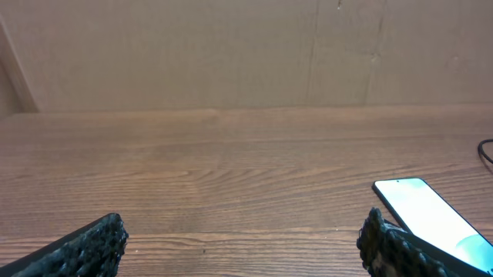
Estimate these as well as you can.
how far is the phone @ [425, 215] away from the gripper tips ~31.0 centimeters
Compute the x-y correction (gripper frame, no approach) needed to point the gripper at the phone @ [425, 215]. 22.0 centimeters right, 14.7 centimeters down
